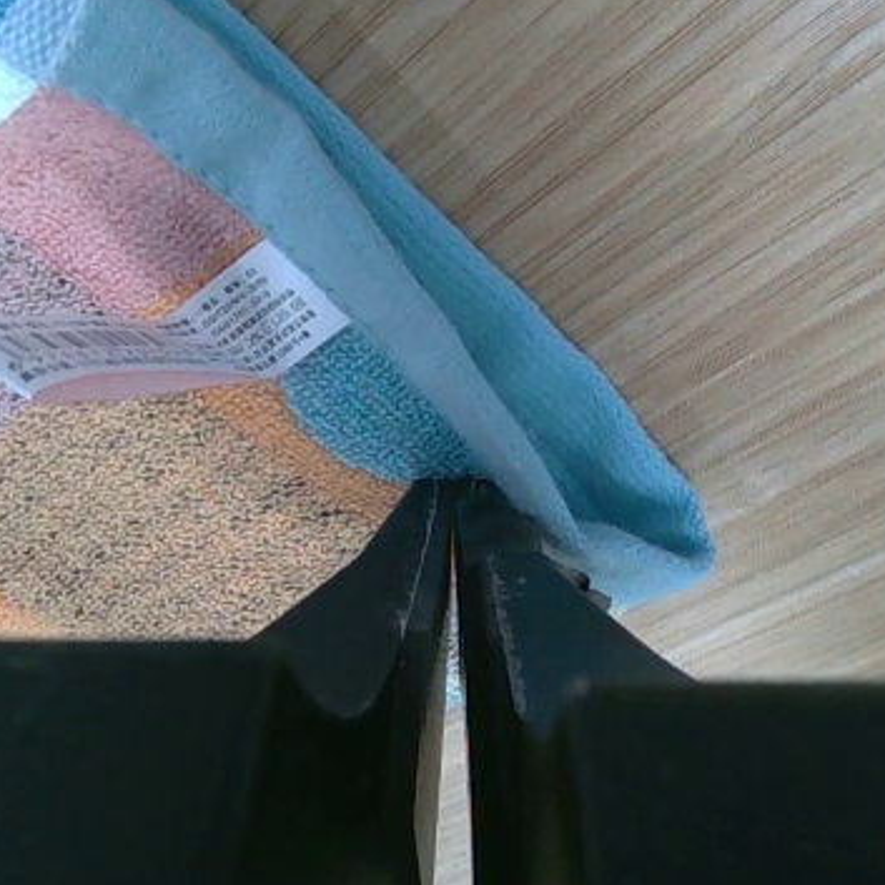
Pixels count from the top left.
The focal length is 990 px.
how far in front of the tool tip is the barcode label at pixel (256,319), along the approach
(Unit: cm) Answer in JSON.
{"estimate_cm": 1.0}
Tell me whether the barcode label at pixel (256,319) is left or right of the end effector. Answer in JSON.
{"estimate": "left"}
